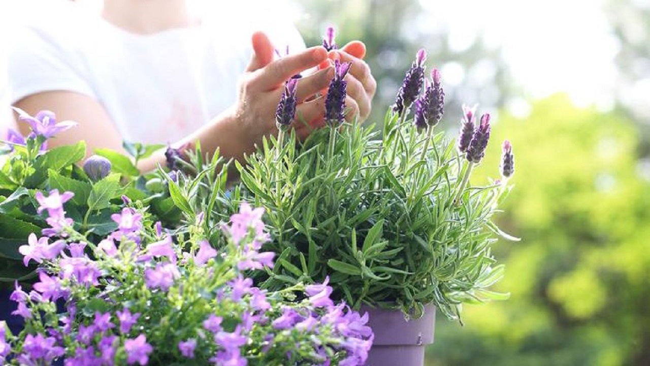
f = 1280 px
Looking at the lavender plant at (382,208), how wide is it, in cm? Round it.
27 centimeters

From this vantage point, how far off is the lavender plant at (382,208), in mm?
1228 millimeters

